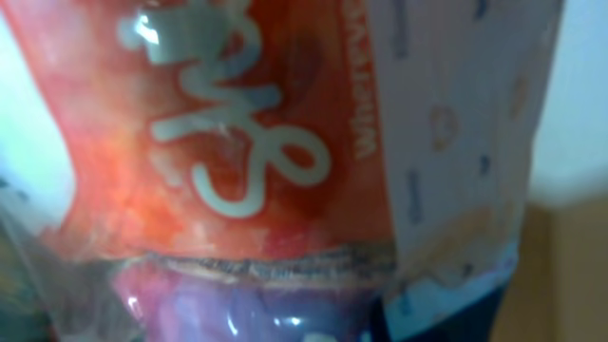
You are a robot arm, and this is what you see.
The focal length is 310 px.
Along the optical axis, what's the offset from the spot at column 583, row 146 to the spot at column 544, row 186, in cm? Number only.
10.0
Along the optical axis, what's the offset from the spot at column 596, row 236 to the spot at column 549, row 199, in cm? Number only.
8.2
In this picture, how far from the camera is the spot at column 564, row 301, in cm? Number only.
45.3
Based on this photo, what's the distance between the spot at column 544, row 186 and the spot at column 564, row 301, in cm? Number only.
17.7
